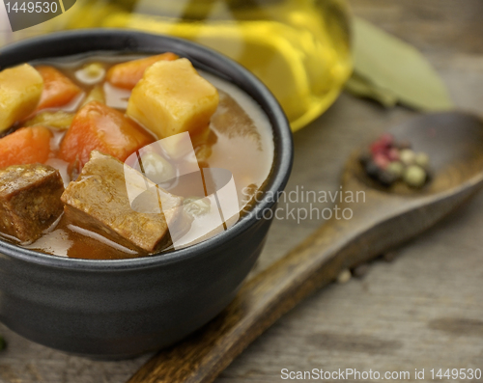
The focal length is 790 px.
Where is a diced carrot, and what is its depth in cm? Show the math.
Position in the image: (101, 135)
Edges: (62, 141), (144, 129)
Size in the image = sqrt((144 - 62)^2 + (141 - 129)^2) = 83 px
Real size ≈ 3.1 cm
Distance from the camera = focal length * real size / size in the image = 790 * 3.1 / 83 = 29.5 cm
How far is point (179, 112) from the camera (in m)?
0.284
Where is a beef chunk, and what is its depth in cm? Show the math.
Position in the image: (116, 206)
Edges: (71, 182), (167, 228)
Size in the image = sqrt((167 - 71)^2 + (228 - 182)^2) = 106 px
Real size ≈ 3.6 cm
Distance from the camera = focal length * real size / size in the image = 790 * 3.6 / 106 = 26.8 cm
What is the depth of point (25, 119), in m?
0.306
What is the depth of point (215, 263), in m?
0.276
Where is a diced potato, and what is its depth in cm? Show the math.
Position in the image: (173, 98)
Edges: (128, 102), (217, 96)
Size in the image = sqrt((217 - 128)^2 + (102 - 96)^2) = 89 px
Real size ≈ 3.3 cm
Distance from the camera = focal length * real size / size in the image = 790 * 3.3 / 89 = 29.3 cm
